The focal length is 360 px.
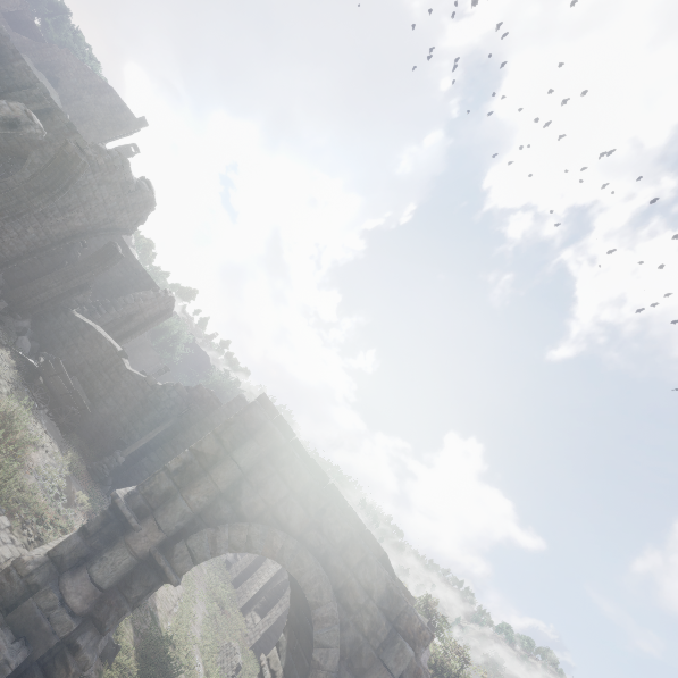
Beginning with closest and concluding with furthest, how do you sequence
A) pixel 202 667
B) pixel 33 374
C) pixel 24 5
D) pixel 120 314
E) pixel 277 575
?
pixel 202 667
pixel 33 374
pixel 120 314
pixel 277 575
pixel 24 5

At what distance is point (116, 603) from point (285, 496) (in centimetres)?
380

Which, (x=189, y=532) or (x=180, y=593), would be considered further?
(x=180, y=593)

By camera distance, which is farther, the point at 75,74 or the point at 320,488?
the point at 75,74

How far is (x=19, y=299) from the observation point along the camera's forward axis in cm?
1603

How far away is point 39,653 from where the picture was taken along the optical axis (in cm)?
610

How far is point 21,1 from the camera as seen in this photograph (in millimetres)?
42716

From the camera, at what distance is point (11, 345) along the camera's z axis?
14.4 metres

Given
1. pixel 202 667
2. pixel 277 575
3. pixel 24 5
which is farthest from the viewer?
pixel 24 5

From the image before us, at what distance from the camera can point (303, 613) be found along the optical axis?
28.3 feet

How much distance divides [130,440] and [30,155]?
51.4 ft

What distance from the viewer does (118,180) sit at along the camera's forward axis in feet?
44.9

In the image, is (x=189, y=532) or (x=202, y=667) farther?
(x=202, y=667)

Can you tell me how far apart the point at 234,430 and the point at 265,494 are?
1657 millimetres

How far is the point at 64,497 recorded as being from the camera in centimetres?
1069

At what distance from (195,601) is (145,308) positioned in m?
18.1

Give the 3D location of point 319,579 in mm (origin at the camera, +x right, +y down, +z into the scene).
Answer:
(-464, 5428, 8106)

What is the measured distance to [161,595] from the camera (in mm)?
12939

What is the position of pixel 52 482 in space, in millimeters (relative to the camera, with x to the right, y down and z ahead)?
(-8620, 4303, 10643)

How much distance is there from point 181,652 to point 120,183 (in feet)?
54.2

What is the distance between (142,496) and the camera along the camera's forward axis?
7.72 meters

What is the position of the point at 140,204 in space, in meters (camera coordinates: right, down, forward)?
(-8.70, -5.81, 15.67)

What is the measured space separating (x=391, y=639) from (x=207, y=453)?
19.7 feet
